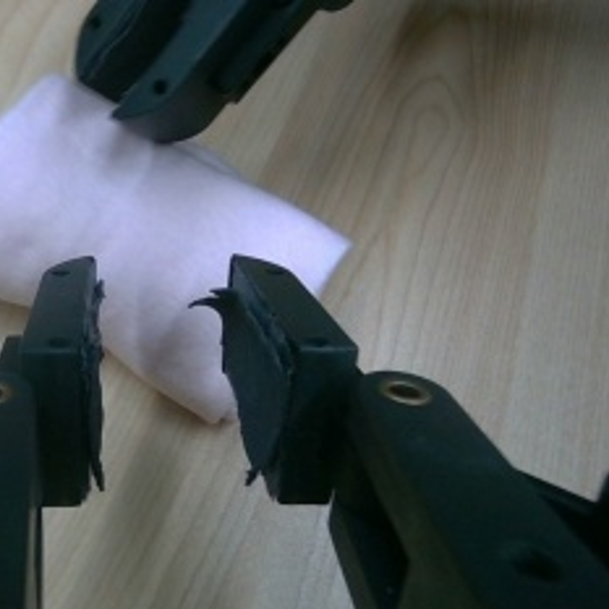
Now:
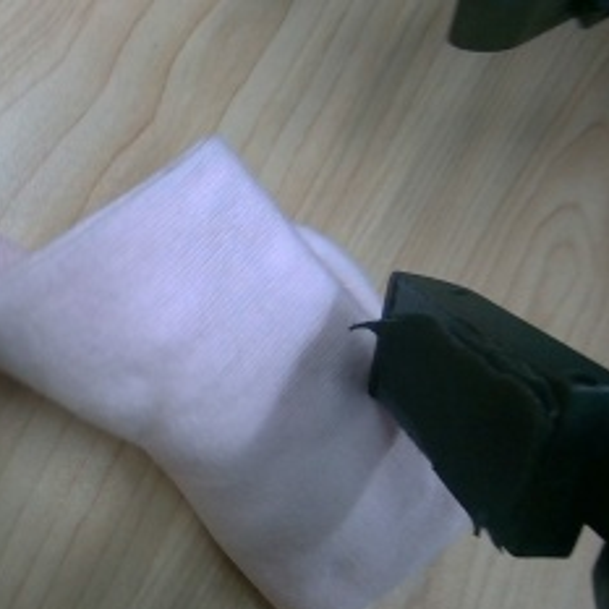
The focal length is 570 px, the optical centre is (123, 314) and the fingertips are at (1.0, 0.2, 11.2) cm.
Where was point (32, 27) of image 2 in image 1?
out of view
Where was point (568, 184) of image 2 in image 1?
[428, 62]
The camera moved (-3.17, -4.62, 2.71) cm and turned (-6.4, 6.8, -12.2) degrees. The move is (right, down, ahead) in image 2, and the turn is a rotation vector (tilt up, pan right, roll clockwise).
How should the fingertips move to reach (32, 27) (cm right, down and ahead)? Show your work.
Same point in image 1: out of view, so can't triangulate
Estimated depth ≈ 14.4 cm
Right of the camera = (x - centre x) × depth / focal length = (32 - 123) × 14.4 / 570 = -2.3 cm
Down from the camera = (y - centre y) × depth / focal length = (27 - 314) × 14.4 / 570 = -7.3 cm
From the fingertips = (right, down, depth) - fingertips = (-2.3, -7.3, 14.4) - (1.0, 0.2, 11.2) = (-3.3, -7.5, 3.2) cm
If I closed now, would that point be between the fingertips? no
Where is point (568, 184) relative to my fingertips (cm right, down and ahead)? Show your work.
Same point in image 1: (428, 62)
Lens distortion: small
Corrected for the turn = (428, 62) rotated by (6.4, -6.8, 12.2) degrees = (410, 64)
Shift in x = 410 - 568 = -158 px
Pixels from centre = 410 - 123 = 287 px
Depth = (focal length × move right - pixels from centre × move ahead) / shift = (570 × (-3.17) - 287 × 2.71) / (-158) = (-1806.9 - 777.77) / (-158) = -2584.67 / (-158) = 16.4 cm
Right of the camera ≈ 13.0 cm
Down from the camera ≈ -3.8 cm
From the fingertips = (right, down, depth) - fingertips = (13.0, -3.8, 16.4) - (1.0, 0.2, 11.2) = (12.0, -4.0, 5.2) cm
If I closed now, would that point be between the fingertips? no
